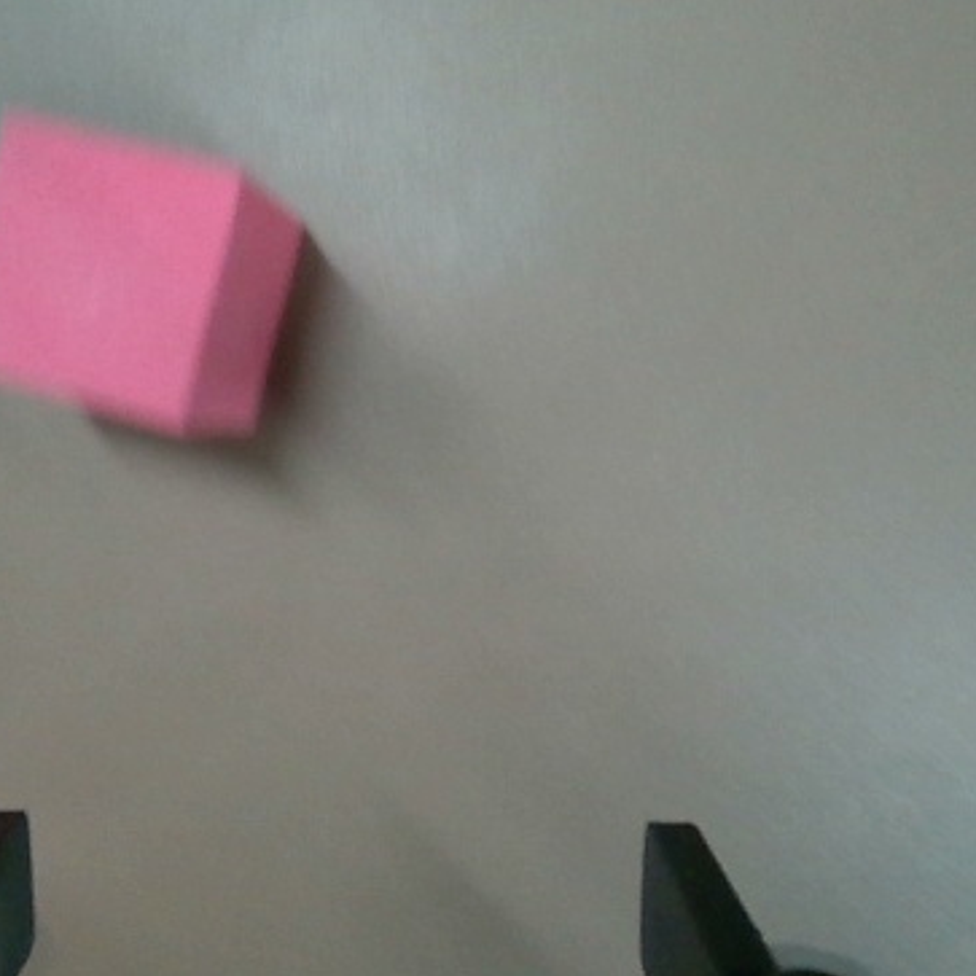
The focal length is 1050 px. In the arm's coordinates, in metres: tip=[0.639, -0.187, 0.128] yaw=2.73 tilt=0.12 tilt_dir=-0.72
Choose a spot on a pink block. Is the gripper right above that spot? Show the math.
Pink block: pixel (130, 275)
Where the gripper would land: (423, 678)
Gap right in the image ≈ -0.061 m
Gap up in the image ≈ 0.107 m
Image right, in the arm's axes = (cos(yaw), sin(yaw)) = (cos(2.73), sin(2.73)) = (-0.916, 0.400)
Image up, in the arm's axes = (-sin(yaw), cos(yaw)) = (-0.400, -0.916)
Move = gap right * image right + gap up * image up = -0.061 * (-0.916, 0.400) + 0.107 * (-0.400, -0.916) = (0.013, -0.122) m
Goal = tip + move = (0.639, -0.187) + (0.013, -0.122) = (0.652, -0.309) m
Distance to move = sqrt(0.013^2 + (-0.122)^2) = 0.123 m
Lined up (within 0.02 m)? 0.123 >= 0.02, so no
